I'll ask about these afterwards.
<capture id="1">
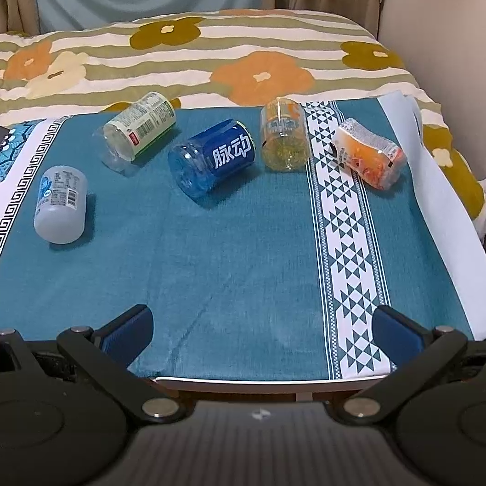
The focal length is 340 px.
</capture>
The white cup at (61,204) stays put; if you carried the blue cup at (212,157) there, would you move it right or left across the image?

Left

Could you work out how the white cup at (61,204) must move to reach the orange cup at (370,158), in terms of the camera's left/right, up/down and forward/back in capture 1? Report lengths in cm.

Right by 33.8 centimeters, up by 5.5 centimeters and forward by 5.5 centimeters

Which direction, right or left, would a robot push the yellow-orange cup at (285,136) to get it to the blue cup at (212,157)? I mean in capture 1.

Left

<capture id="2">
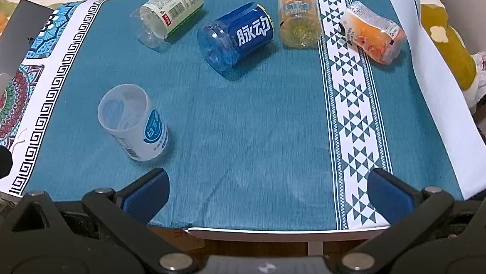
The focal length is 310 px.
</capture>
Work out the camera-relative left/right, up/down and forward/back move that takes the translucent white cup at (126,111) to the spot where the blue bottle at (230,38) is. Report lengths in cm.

Right by 11.2 centimeters, up by 8.7 centimeters and forward by 4.9 centimeters

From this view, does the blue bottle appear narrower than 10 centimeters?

Yes

